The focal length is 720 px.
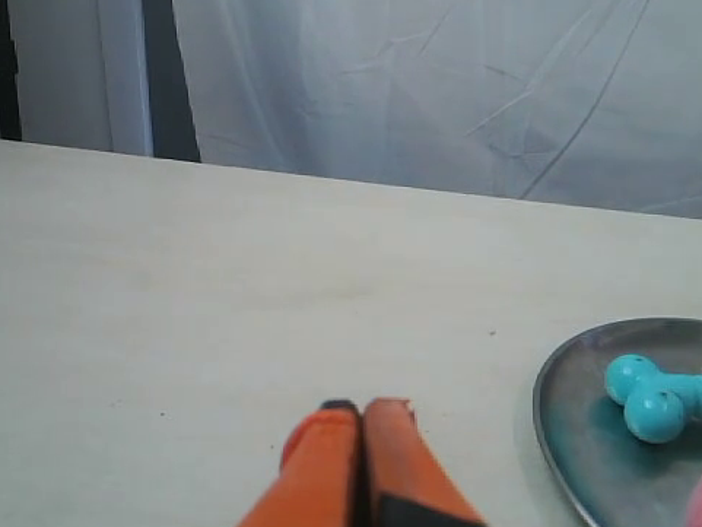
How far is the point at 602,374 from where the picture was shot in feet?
1.49

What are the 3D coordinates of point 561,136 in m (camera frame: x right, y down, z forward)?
(0.241, -0.145, 0.823)

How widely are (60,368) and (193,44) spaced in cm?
54.0

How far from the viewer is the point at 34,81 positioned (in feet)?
3.55

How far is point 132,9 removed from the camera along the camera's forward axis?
1040mm

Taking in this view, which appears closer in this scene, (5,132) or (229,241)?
(229,241)

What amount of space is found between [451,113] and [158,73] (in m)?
0.49

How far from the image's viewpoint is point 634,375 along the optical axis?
425mm

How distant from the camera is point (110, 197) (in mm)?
628

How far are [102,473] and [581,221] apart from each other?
1.578 feet

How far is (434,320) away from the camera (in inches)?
19.81

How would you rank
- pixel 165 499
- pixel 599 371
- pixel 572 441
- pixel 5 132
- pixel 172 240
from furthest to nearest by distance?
pixel 5 132 → pixel 172 240 → pixel 599 371 → pixel 572 441 → pixel 165 499

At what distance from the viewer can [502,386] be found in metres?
0.45

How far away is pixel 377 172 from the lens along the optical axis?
0.87m

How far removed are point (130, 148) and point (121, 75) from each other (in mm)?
116

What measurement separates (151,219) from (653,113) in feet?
1.82

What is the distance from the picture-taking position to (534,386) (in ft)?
1.40

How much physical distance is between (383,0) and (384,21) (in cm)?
2.1

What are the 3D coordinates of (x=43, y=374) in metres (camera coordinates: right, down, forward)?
(-0.178, 0.064, 0.421)

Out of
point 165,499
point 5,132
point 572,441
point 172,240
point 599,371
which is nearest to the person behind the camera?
point 165,499

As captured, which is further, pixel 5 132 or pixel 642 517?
pixel 5 132

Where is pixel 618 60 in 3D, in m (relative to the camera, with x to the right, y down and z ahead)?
(0.288, -0.219, 0.776)

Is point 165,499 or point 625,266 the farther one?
point 625,266
